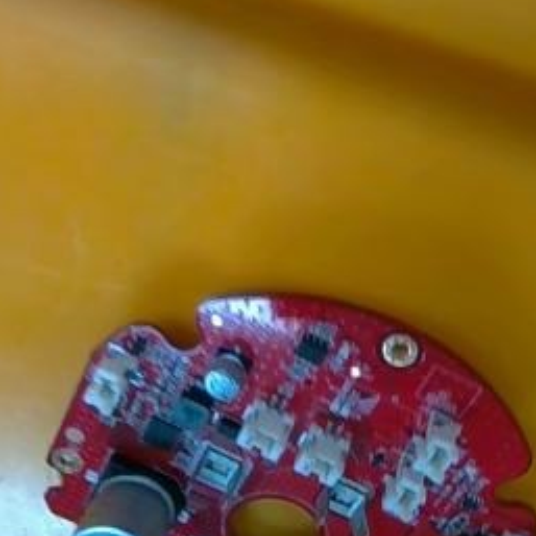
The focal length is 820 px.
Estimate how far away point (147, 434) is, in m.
0.15
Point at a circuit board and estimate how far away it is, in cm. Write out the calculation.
Position in the image: (388, 447)
Endpoints: (57, 472), (510, 480)
Size in pixels = sqrt((510 - 57)^2 + (480 - 472)^2) = 453 px
Physical size: about 8.7 cm
Distance = focal length * physical size / size in pixels = 820 * 8.7 / 453 = 15.7 cm
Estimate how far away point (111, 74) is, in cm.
13.8
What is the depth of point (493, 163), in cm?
14.4
